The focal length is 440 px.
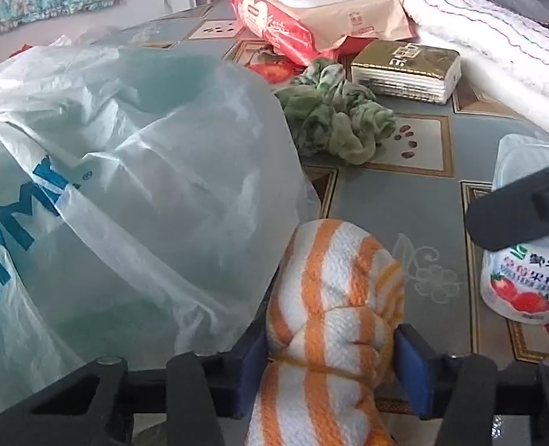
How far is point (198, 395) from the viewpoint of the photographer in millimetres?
82

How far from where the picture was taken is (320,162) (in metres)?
0.245

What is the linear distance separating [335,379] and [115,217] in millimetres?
76

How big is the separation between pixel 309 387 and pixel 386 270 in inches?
2.01

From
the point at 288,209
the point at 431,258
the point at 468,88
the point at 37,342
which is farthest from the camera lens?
the point at 468,88

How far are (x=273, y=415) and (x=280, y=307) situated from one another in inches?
1.43

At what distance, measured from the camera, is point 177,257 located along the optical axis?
5.02 inches

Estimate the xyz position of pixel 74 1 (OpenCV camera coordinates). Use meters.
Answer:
(-0.743, -0.789, 1.322)

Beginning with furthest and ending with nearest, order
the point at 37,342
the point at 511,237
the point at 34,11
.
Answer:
the point at 34,11
the point at 511,237
the point at 37,342

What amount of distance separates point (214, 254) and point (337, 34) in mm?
256

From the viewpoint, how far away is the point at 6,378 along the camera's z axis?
10.1cm

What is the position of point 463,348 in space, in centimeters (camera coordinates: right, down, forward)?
(7.3, 4.9, 15.6)

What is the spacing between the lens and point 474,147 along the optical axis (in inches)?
9.36

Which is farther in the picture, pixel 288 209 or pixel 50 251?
pixel 288 209

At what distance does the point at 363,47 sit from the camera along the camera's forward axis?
32.3 centimetres

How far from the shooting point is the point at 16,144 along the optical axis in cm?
12.2

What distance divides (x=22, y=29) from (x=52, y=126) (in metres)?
1.579

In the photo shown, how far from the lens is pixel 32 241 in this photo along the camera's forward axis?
0.359 ft

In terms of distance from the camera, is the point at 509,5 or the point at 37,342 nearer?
the point at 37,342

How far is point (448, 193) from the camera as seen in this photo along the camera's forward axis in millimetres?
215

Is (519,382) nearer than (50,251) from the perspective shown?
Yes

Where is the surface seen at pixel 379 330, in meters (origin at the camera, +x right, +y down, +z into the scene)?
(0.031, 0.032, 0.125)

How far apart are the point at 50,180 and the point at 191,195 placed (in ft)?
0.145
